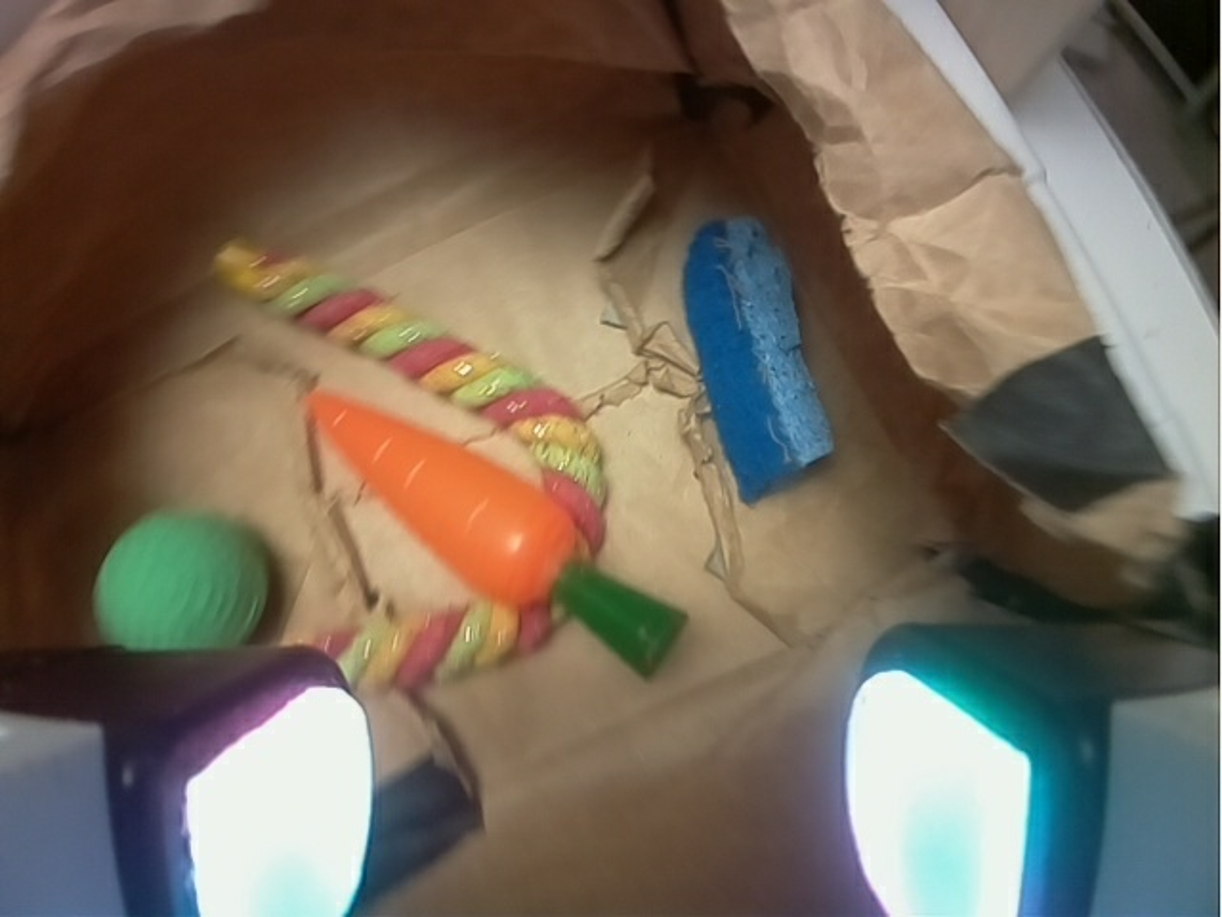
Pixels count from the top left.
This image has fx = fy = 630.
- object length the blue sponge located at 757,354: 7 cm.
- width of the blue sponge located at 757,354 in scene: 3 cm.
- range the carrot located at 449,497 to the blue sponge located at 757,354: 9 cm.
